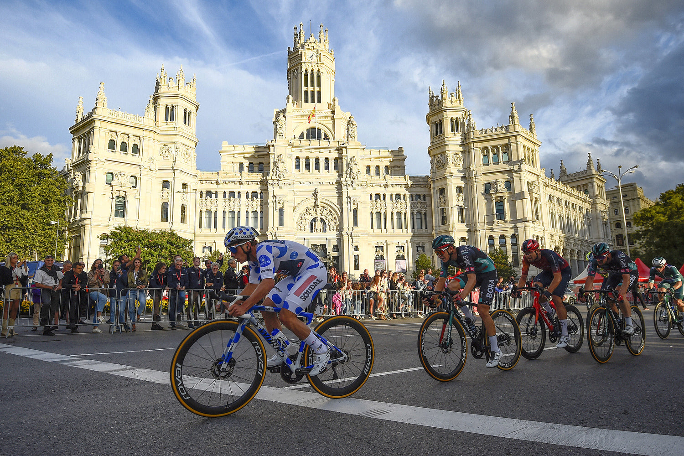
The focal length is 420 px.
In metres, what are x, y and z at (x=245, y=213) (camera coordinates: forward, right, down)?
(60.69, -14.06, -2.08)

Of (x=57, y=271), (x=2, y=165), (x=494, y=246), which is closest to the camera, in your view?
(x=57, y=271)

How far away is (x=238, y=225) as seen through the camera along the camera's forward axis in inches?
2324

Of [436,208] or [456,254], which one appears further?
[436,208]

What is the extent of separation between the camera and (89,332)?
11734 mm

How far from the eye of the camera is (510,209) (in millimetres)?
59656

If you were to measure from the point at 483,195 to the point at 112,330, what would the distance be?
57.0 m

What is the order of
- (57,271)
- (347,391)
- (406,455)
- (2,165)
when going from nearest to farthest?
1. (406,455)
2. (347,391)
3. (57,271)
4. (2,165)

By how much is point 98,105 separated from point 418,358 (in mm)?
58760

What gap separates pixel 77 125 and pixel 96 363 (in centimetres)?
5992

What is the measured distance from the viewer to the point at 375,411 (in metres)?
3.76

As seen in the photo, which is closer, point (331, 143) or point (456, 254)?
point (456, 254)

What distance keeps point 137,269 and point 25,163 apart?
127 ft

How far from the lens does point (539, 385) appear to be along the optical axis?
16.0 ft

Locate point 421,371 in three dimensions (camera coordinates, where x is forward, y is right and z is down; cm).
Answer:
(575, 109, 198)

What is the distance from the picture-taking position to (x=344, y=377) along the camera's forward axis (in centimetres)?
446

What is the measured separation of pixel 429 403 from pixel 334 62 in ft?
256

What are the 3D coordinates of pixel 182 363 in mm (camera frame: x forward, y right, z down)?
(3564, -1358, 1156)

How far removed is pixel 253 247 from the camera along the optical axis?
438 centimetres

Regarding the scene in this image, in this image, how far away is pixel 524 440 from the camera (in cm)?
300

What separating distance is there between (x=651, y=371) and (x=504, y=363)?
194cm

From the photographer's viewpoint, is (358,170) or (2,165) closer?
(2,165)

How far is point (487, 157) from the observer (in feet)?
205
